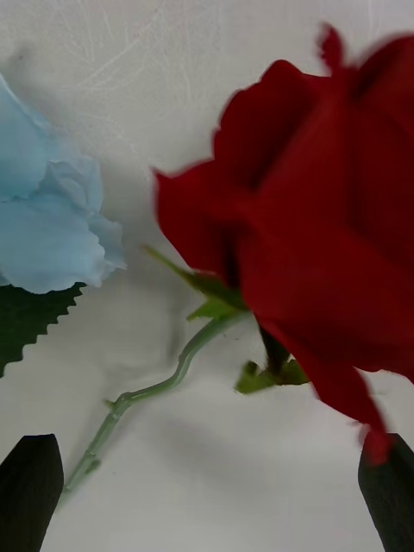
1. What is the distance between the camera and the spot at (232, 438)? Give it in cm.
15 cm
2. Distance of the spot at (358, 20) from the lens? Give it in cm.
9 cm
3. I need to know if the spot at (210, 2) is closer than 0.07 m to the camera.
No
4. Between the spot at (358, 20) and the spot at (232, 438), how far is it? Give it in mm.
153 mm
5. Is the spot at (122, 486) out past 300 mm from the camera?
No
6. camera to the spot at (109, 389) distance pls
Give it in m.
0.15 m
